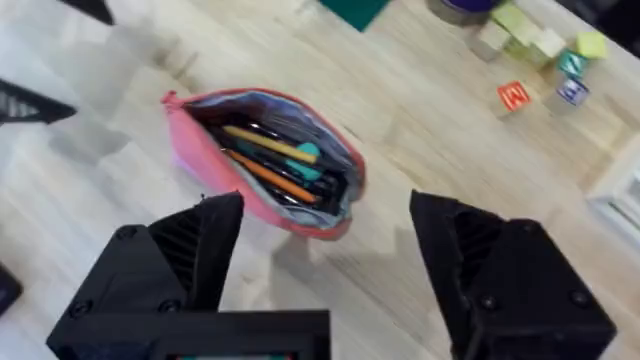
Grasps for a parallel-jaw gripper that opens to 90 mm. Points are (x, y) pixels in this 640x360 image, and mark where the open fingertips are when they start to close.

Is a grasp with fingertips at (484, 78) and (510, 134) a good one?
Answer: Yes

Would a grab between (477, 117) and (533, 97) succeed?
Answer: Yes

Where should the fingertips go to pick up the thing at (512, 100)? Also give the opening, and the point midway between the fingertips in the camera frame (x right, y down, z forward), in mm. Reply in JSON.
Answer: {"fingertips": [[490, 80], [516, 126]], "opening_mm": 65, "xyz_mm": [217, -87, 444]}

